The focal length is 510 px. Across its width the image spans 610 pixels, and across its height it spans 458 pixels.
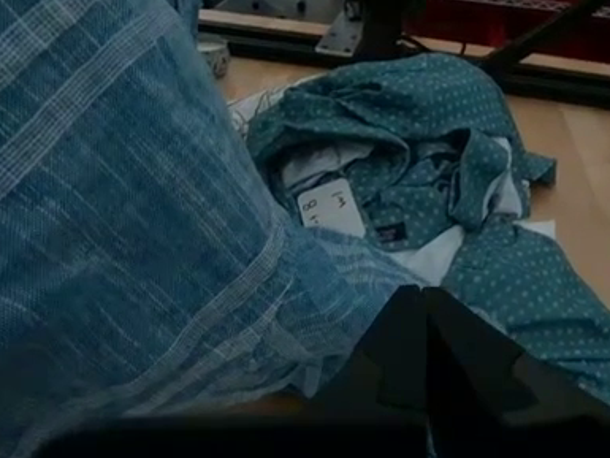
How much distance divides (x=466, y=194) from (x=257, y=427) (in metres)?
0.308

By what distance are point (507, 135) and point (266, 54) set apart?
1.358ft

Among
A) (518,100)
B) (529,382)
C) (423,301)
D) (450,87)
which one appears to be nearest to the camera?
(529,382)

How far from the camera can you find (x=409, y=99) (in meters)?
0.338

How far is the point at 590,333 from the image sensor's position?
0.288 m

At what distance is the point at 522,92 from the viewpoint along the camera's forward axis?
619 millimetres

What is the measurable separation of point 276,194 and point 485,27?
6.171 ft

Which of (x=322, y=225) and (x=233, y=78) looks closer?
(x=322, y=225)

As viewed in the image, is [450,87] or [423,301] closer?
[423,301]

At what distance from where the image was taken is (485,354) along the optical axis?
0.236ft

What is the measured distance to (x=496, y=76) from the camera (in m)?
0.627

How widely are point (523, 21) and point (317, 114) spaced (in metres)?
1.834

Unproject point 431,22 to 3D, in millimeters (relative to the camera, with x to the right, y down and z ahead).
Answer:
(499, -810, 1957)

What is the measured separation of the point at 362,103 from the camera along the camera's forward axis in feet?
1.151

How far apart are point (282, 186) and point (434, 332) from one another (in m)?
0.269

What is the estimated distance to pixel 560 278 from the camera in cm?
30.1

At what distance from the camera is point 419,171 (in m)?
0.334

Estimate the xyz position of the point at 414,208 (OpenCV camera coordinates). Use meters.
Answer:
(0.071, -0.013, 0.324)

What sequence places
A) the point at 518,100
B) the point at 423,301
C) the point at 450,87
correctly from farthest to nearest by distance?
the point at 518,100, the point at 450,87, the point at 423,301

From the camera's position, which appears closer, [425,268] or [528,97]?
[425,268]

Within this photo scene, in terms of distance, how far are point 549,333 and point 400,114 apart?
0.555 feet

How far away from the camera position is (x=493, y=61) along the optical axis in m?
0.624

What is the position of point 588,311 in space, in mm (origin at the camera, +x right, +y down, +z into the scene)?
(172, 50, 292)
